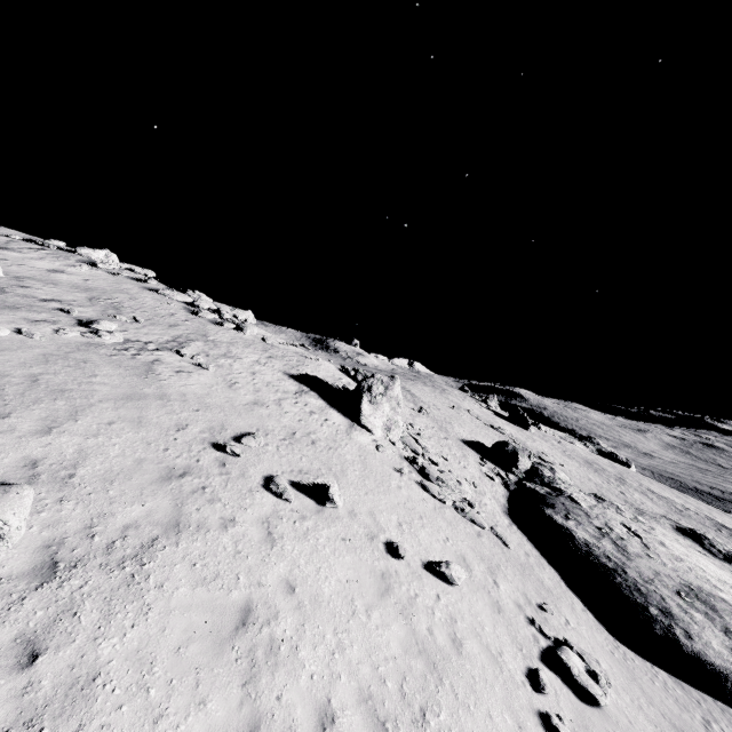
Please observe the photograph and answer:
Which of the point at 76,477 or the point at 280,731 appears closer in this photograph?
the point at 280,731

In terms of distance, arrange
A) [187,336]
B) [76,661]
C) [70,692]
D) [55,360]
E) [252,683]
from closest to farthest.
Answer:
[70,692], [76,661], [252,683], [55,360], [187,336]

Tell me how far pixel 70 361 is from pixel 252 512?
28.4ft

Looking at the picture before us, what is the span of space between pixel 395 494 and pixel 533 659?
631 centimetres

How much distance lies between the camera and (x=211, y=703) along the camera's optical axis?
5.13m

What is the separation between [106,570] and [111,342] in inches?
460

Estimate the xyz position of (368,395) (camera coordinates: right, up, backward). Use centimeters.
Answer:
(16, -160, -2014)

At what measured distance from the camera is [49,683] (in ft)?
15.0

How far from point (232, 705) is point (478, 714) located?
15.9 feet

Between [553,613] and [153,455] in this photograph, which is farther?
[553,613]

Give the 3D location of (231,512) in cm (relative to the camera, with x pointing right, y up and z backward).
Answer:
(-328, -358, -892)

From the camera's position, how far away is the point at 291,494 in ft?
34.6

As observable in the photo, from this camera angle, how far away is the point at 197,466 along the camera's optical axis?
32.8 ft

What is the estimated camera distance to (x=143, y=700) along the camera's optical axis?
15.9 ft

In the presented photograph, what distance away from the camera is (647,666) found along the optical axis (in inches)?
477

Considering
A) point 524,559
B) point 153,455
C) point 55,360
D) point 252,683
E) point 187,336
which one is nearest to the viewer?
point 252,683

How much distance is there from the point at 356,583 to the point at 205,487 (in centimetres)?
442

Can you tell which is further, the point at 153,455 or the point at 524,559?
the point at 524,559

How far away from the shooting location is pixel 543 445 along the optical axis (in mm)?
49031

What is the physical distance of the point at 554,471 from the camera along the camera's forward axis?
2852cm

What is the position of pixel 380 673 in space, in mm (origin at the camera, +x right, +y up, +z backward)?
(267, -5736, -6836)

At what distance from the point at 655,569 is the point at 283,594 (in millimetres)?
18433

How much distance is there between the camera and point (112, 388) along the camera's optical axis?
39.1 feet
